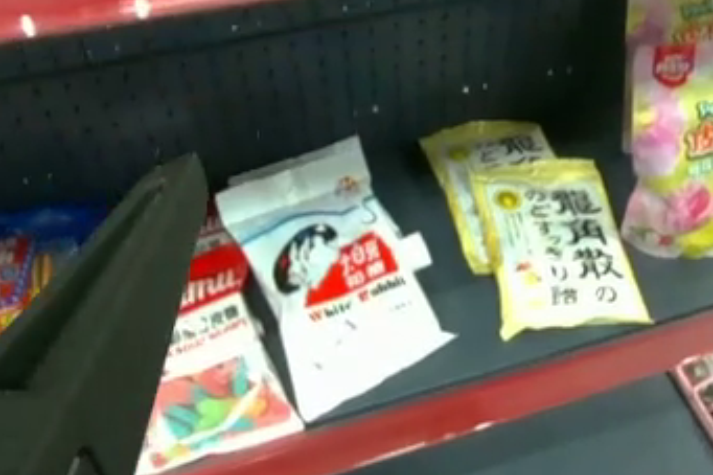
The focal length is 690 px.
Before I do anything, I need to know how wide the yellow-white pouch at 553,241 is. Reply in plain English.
The width of the yellow-white pouch at 553,241 is 0.12 m.

